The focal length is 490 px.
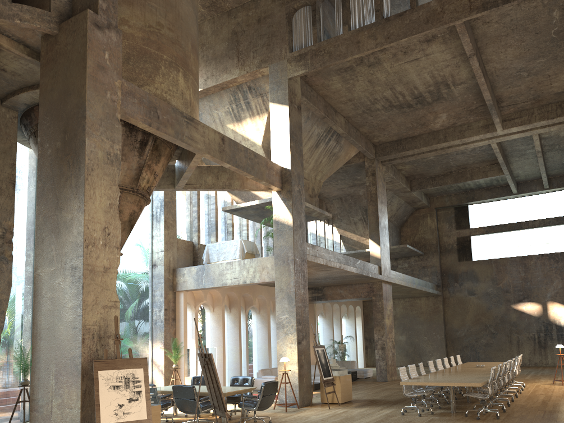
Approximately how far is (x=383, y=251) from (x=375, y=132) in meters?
4.59

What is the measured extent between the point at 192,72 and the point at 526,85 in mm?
10803

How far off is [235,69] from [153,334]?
8.29 meters

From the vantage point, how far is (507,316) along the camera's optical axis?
24970mm

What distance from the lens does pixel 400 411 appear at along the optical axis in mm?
10790

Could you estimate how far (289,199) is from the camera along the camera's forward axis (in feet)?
43.5

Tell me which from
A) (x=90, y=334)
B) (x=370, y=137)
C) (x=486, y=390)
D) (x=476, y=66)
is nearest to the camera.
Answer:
(x=90, y=334)

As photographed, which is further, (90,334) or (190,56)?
(190,56)

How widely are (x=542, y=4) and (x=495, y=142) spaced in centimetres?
732

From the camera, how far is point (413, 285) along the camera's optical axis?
871 inches

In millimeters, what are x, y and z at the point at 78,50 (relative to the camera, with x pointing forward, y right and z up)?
(7411, -2896, 2264)

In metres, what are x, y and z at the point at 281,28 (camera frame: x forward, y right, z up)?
(14.54, -0.01, 5.04)

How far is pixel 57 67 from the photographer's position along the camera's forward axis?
25.0 ft

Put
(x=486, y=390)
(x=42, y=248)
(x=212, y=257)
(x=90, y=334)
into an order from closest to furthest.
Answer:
(x=90, y=334) → (x=42, y=248) → (x=486, y=390) → (x=212, y=257)

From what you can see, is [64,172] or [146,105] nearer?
[64,172]

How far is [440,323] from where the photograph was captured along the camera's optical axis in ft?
86.0

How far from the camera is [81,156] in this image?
6.96 metres

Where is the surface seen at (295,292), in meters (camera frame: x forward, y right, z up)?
(12.58, 0.35, -2.07)

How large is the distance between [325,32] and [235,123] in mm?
4886

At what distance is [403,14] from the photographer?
12652 millimetres

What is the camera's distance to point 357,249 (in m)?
27.2

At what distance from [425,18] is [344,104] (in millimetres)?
4842

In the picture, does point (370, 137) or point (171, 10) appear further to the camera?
point (370, 137)
